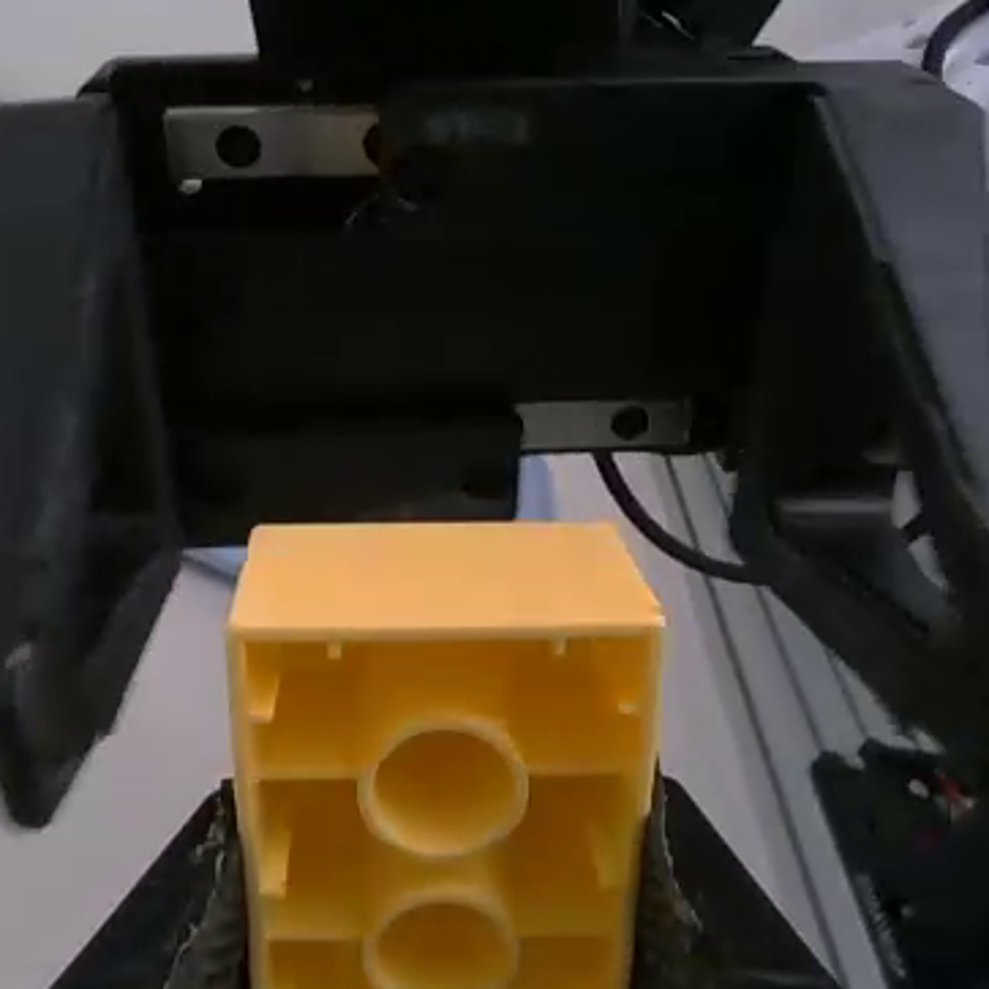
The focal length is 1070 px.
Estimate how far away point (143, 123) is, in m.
0.140
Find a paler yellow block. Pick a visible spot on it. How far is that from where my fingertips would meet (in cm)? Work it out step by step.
Where the fingertips would meet: pixel (407, 848), depth: about 9.5 cm
Paler yellow block: pixel (442, 690), depth: about 8.2 cm
Forward = object depth - fingertip depth = 8.2 - 9.5 = -1.3 cm
Right of the fingertips: about 0.3 cm
Down from the fingertips: about -1.7 cm
Total distance = sqrt(forward^2 + right^2 + down^2) = sqrt((-1.3)^2 + 0.3^2 + (-1.7)^2) = 2.2 cm
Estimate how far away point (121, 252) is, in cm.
11.8
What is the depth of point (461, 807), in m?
0.086
